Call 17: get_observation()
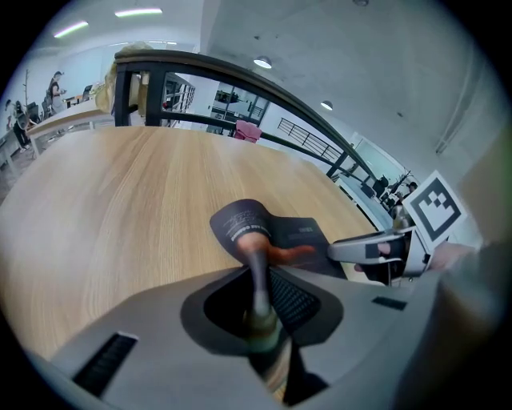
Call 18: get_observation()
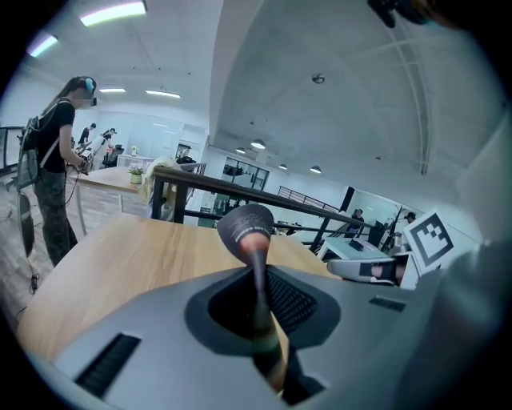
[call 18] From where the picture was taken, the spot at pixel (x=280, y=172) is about 707.2 centimeters away.
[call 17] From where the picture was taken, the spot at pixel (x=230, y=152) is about 31.6 centimeters away.
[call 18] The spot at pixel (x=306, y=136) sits 418.9 centimeters from the camera.
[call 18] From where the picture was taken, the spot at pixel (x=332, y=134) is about 340.2 centimeters away.
